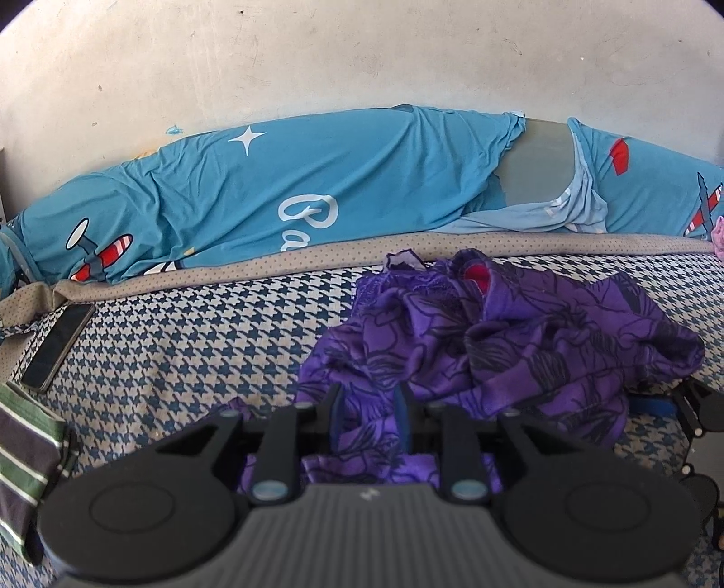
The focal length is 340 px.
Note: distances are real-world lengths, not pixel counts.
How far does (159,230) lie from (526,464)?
0.48 metres

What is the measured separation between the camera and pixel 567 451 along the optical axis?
0.07m

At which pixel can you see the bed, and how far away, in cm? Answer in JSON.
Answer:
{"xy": [180, 362], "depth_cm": 32.0}

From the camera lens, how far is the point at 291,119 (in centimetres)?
37.6

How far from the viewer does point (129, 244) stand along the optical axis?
1.337 feet

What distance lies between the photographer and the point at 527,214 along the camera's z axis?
40.3cm

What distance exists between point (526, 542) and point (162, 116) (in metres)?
0.59

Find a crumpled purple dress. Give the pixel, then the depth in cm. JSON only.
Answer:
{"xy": [489, 343], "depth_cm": 20.7}

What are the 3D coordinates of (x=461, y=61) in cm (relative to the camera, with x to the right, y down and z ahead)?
(13.2, -36.0, 37.3)

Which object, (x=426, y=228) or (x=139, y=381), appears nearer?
(x=139, y=381)

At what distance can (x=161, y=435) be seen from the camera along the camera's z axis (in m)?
0.26

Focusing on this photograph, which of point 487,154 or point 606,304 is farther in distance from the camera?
point 487,154

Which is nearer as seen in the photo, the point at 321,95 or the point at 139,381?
the point at 139,381

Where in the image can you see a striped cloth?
(27, 471)

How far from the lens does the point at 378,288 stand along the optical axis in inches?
12.70

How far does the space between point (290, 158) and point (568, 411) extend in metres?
0.39

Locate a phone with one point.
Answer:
(56, 346)

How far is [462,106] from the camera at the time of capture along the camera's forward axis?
41.7cm

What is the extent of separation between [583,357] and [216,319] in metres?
0.36

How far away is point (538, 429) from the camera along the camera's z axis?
0.08 meters

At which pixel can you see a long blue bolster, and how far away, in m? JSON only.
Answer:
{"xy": [271, 194], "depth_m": 0.393}

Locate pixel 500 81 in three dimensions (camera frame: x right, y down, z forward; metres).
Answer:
(0.197, -0.346, 0.389)
